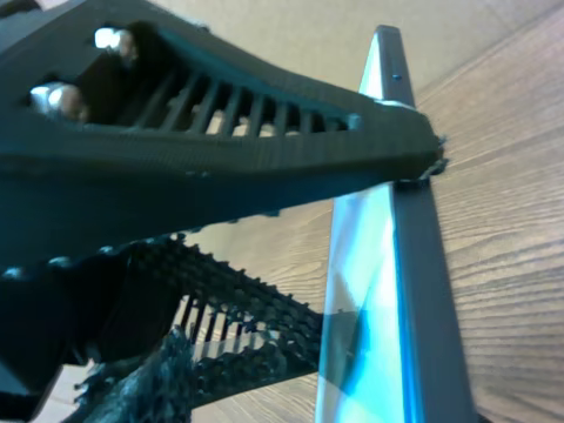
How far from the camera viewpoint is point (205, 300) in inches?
5.33

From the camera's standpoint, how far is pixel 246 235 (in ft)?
3.018

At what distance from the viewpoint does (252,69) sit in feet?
0.256

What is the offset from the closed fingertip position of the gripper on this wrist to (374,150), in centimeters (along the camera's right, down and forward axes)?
(1.6, -4.5, -2.7)

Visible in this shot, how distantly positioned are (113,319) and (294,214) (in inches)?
23.46

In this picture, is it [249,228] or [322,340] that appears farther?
[249,228]

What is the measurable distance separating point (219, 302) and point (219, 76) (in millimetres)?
82

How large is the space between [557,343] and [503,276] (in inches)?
2.48

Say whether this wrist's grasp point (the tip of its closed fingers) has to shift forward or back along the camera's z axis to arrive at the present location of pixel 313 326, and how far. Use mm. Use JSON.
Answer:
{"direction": "forward", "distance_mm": 36}

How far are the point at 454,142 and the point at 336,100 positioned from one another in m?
0.391

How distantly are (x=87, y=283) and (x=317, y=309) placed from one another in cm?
40.0

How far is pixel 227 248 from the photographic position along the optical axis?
3.297 ft

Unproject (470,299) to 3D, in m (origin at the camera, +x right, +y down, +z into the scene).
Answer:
(0.153, 0.071, 0.306)

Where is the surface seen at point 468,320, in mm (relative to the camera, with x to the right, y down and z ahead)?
(148, 86, 299)

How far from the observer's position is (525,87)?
1.197 feet

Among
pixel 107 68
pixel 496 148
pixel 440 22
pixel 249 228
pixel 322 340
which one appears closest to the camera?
pixel 107 68

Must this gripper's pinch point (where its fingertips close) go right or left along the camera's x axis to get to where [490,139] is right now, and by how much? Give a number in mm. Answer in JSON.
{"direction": "right", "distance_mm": 205}

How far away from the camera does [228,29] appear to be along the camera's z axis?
566 millimetres

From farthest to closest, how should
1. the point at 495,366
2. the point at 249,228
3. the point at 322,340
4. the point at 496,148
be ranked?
the point at 249,228, the point at 496,148, the point at 495,366, the point at 322,340

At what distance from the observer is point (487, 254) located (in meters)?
0.313

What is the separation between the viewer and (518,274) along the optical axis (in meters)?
0.281

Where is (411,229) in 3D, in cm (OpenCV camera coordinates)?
(2.4, 0.3, 7.0)

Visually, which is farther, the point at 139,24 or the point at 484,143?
the point at 484,143

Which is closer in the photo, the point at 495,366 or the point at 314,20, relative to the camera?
the point at 495,366

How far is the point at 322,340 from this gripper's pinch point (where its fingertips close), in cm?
3.7

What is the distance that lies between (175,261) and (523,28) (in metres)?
0.461

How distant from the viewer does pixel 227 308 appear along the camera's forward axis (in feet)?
0.442
